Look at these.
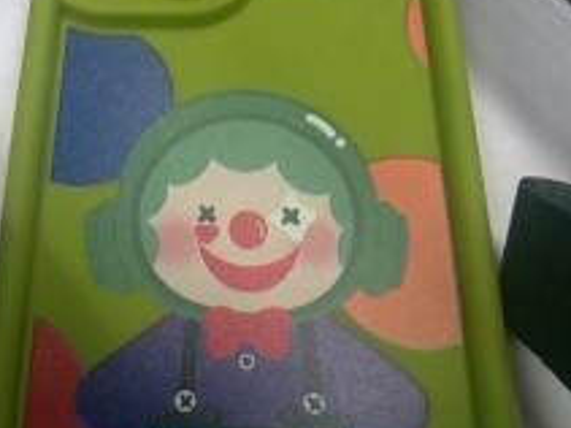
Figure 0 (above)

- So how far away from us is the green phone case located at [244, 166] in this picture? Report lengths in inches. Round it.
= 4
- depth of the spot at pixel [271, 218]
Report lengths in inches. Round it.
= 4
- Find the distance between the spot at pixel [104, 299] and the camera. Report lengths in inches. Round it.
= 3
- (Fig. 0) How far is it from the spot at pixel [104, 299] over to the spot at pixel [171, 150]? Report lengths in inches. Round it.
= 1
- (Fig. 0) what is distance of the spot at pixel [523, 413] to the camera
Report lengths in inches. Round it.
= 4
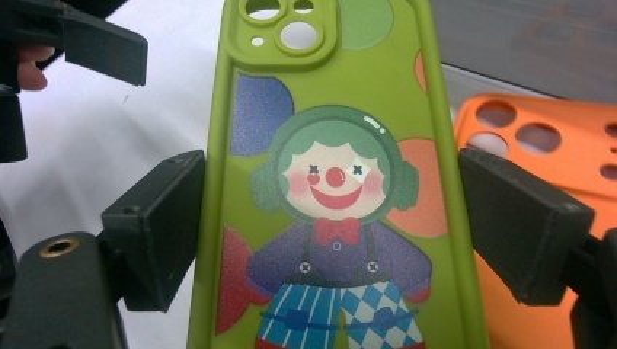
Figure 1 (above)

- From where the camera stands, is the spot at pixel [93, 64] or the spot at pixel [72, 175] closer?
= spot at pixel [93, 64]
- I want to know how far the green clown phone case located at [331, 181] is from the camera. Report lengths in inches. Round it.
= 3
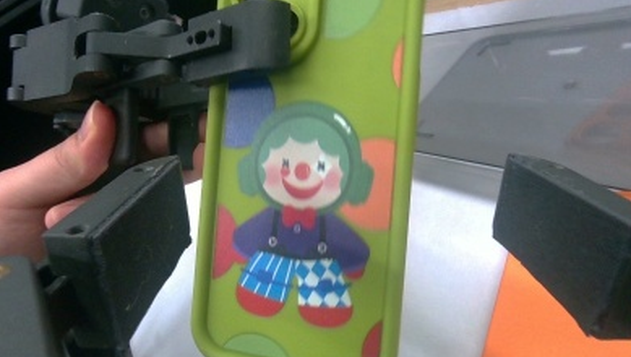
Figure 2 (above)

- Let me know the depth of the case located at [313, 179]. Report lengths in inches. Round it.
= 4
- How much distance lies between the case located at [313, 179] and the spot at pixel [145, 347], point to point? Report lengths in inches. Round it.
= 11
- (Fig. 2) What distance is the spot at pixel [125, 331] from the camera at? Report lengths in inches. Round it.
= 3
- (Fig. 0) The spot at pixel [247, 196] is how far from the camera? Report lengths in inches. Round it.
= 4
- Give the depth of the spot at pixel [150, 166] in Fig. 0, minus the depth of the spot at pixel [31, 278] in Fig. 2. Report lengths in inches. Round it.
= 1
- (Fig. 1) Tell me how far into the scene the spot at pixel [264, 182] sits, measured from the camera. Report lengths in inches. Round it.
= 3
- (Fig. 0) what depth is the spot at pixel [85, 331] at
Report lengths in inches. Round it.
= 3
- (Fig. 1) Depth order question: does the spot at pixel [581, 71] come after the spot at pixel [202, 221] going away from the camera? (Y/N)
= Y
